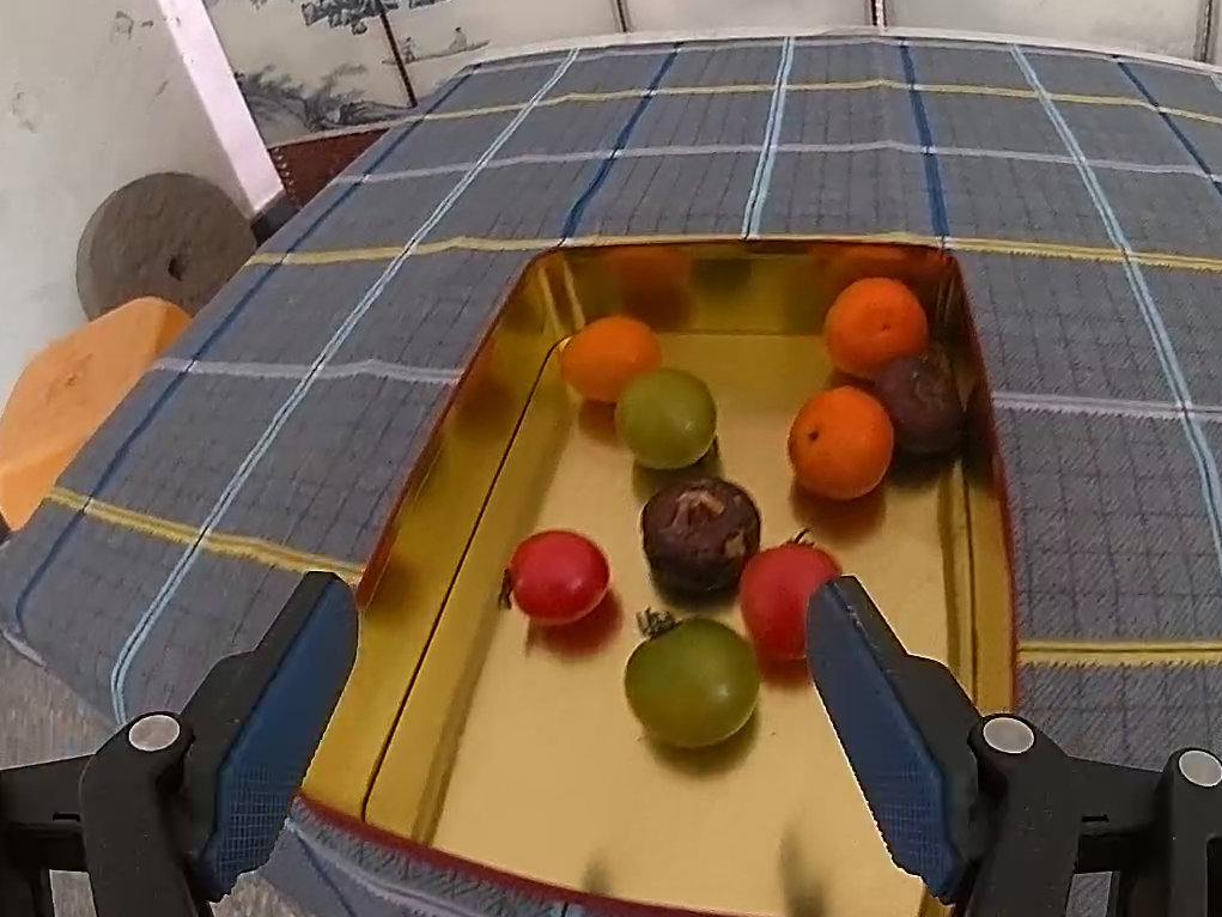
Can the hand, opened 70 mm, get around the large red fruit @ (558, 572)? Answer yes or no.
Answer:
yes
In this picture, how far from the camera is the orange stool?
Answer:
764 mm
